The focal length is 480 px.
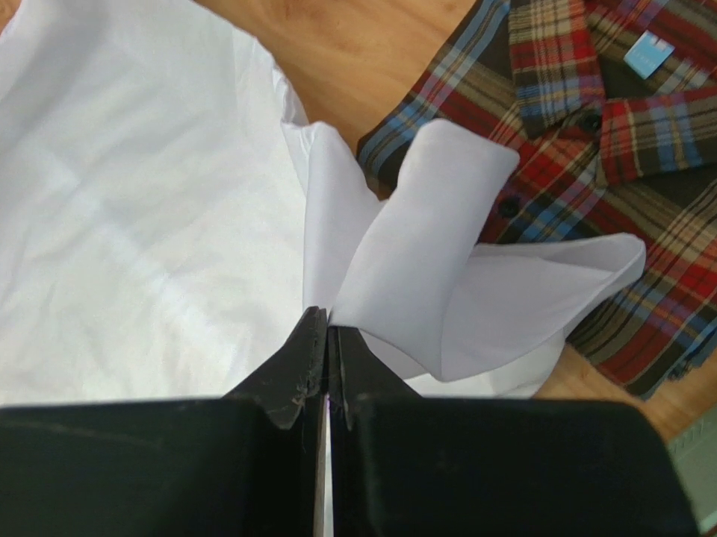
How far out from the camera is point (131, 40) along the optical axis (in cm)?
45.3

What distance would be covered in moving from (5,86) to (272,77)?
319 mm

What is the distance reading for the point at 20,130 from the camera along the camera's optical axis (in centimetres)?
47.7

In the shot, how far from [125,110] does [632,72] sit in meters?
0.42

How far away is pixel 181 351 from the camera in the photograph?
412 mm

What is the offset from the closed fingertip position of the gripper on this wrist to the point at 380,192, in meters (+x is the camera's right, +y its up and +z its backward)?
(0.025, 0.073, -0.207)

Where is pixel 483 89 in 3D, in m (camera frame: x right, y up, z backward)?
(0.086, 0.124, -0.337)

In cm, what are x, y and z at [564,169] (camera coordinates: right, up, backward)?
(13.0, 6.3, -31.1)

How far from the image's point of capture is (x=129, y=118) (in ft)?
1.46

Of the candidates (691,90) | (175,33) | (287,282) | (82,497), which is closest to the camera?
(82,497)

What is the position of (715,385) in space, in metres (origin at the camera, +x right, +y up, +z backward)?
(0.230, -0.075, -0.322)

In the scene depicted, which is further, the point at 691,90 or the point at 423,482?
the point at 691,90

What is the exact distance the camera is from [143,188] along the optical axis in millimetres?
434

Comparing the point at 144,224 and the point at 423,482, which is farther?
the point at 144,224

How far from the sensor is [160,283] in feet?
1.38

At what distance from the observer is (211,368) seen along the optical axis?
0.40 meters

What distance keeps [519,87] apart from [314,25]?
19.1cm

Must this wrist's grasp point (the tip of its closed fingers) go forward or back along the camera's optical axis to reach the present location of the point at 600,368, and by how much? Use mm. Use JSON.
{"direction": "forward", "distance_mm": 158}

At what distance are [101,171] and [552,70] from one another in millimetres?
396

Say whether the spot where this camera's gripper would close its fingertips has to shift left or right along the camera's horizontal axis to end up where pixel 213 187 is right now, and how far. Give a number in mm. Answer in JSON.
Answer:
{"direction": "left", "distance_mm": 119}

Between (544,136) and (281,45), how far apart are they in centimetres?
23.8

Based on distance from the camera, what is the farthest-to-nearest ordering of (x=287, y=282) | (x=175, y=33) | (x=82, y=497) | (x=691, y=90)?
(x=175, y=33) > (x=287, y=282) > (x=691, y=90) > (x=82, y=497)

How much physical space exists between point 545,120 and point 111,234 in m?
0.38

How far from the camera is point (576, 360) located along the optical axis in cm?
34.2

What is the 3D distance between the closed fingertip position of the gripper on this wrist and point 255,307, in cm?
26.3

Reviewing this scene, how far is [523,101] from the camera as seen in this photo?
1.047 feet

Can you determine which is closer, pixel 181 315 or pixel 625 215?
pixel 625 215
